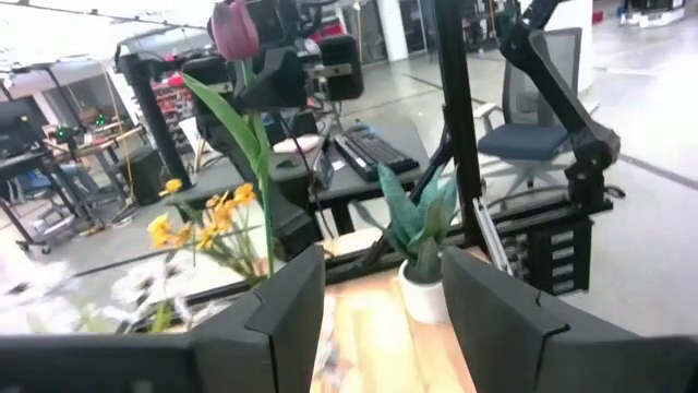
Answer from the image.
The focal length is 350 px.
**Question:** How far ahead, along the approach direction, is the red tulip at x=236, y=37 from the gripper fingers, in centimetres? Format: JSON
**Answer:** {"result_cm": 30.4}

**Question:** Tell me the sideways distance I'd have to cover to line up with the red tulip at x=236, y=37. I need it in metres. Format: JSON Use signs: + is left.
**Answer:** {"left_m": 0.132}

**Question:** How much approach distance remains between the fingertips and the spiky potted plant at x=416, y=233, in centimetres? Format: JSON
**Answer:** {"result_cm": 38.9}

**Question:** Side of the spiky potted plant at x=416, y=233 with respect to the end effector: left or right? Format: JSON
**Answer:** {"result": "right"}

